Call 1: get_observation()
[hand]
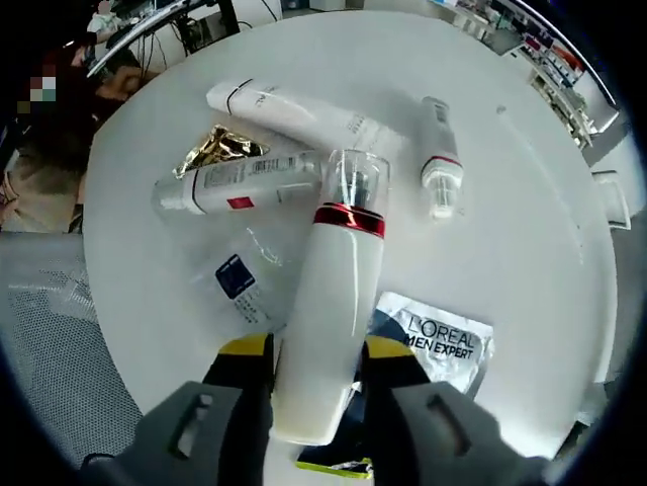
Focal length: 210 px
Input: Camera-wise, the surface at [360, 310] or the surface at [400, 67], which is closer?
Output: the surface at [360, 310]
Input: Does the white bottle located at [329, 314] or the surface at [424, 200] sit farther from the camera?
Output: the surface at [424, 200]
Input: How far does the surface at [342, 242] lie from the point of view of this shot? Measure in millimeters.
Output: approximately 97 millimetres
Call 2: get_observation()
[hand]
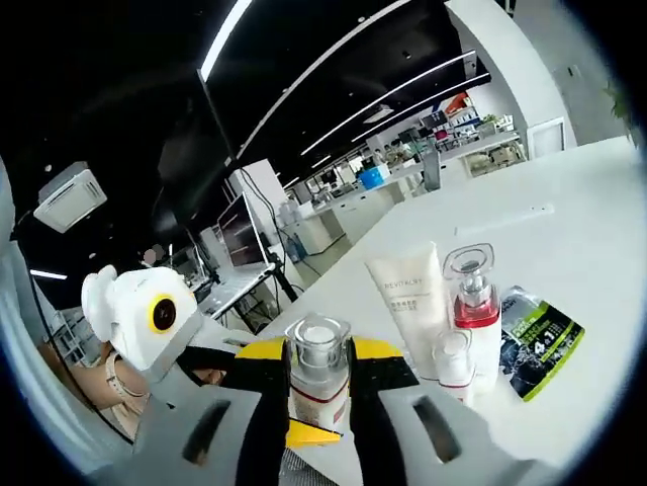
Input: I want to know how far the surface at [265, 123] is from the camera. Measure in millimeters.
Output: approximately 3221 millimetres
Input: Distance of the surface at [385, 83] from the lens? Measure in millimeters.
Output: approximately 3199 millimetres
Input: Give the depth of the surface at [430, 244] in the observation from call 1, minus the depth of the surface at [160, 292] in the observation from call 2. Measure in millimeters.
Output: 31 millimetres
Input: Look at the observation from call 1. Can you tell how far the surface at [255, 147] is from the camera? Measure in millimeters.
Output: approximately 153 millimetres
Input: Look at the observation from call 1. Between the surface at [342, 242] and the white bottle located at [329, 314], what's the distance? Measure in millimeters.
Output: approximately 33 millimetres
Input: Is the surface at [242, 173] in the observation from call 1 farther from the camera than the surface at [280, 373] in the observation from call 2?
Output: yes
